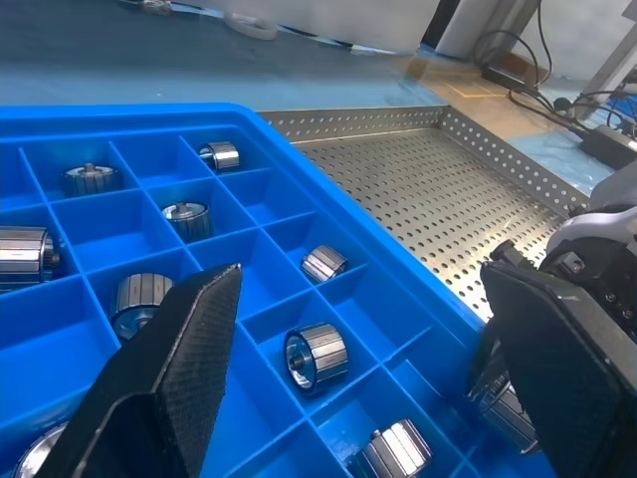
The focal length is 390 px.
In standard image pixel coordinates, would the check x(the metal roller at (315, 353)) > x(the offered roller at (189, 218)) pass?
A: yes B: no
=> A
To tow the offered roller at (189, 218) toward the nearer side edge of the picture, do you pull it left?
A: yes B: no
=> A
